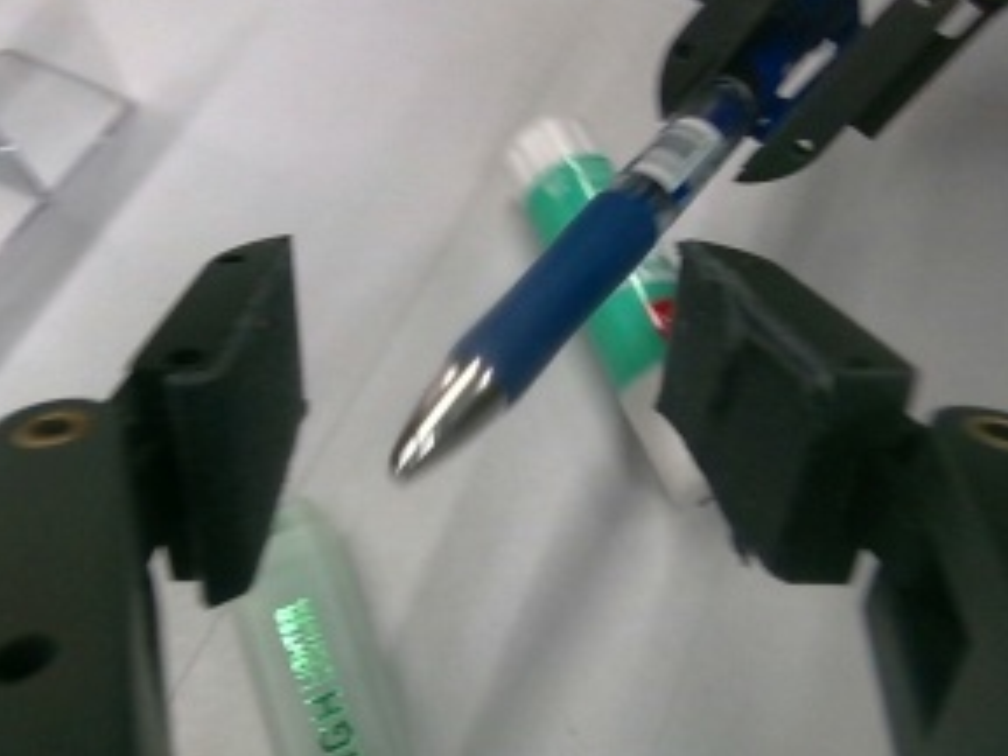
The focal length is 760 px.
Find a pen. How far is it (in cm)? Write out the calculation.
Position in the image: (502, 351)
Endpoints: (544, 256), (597, 307)
Apparent size = √((597 - 544)² + (307 - 256)²) = 74 px
Real size ≈ 1.1 cm
Depth = focal length × real size / apparent size = 760 × 1.1 / 74 = 11.3 cm
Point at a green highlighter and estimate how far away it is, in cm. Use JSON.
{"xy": [561, 169], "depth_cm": 18.0}
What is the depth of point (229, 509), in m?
0.08
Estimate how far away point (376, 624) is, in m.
0.16
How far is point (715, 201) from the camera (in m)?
0.20
